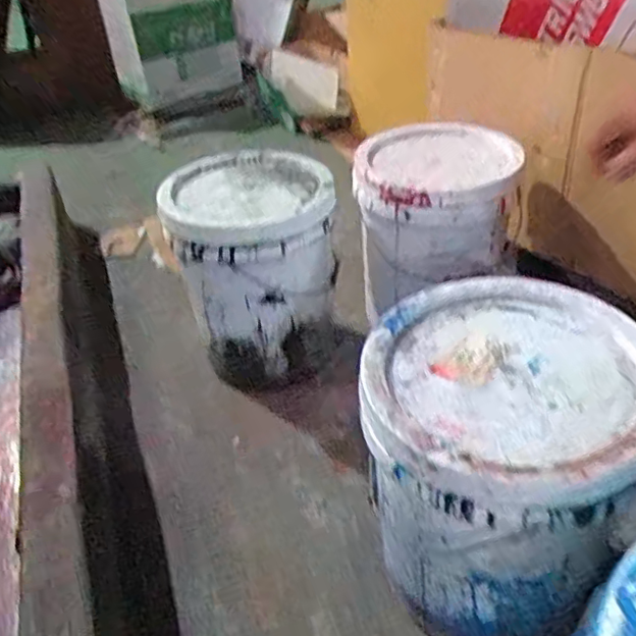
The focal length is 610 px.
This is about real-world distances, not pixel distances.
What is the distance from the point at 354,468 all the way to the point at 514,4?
0.91m

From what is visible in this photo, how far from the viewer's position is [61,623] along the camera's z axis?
64.4 centimetres

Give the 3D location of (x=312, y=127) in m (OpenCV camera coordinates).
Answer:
(-0.022, -0.756, 2.419)

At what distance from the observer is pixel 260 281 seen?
1.03 m

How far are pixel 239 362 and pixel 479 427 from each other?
635mm

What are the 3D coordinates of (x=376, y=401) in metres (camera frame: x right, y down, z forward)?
(0.060, 0.085, 0.623)

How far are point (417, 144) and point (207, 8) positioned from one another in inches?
54.48

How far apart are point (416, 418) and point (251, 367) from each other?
593 mm

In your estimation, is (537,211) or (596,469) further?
(537,211)

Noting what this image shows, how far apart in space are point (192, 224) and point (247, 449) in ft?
1.29

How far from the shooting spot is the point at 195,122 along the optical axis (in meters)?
2.59

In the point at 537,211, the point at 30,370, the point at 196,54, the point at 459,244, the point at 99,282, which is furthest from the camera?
the point at 196,54

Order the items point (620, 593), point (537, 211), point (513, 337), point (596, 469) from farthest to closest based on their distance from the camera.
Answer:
point (537, 211), point (513, 337), point (596, 469), point (620, 593)

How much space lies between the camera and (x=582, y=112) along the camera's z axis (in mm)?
1049

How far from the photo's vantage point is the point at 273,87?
216.6 cm

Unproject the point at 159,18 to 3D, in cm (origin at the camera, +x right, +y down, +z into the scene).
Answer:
(-56.5, -106.7, 216.9)

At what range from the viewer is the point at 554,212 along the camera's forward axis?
1.23 m

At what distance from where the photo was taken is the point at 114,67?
243.5 centimetres

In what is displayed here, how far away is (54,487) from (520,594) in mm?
586

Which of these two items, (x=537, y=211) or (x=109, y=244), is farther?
(x=109, y=244)

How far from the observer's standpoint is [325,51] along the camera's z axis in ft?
8.16

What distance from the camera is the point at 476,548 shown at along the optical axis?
600 mm
